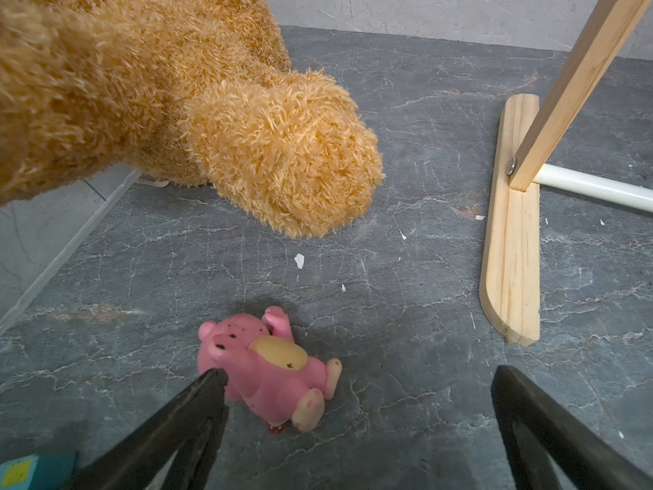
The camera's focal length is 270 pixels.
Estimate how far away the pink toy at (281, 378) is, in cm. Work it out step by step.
Physical size: about 5.8 cm
Edge pixels: (220, 322), (322, 415)
Size in pixels = sqrt((322 - 220)^2 + (415 - 322)^2) = 138 px
Depth = focal length * physical size / size in pixels = 270 * 5.8 / 138 = 11.3 cm
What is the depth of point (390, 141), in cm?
24.5
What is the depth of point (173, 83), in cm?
15.8
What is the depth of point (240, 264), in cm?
17.7
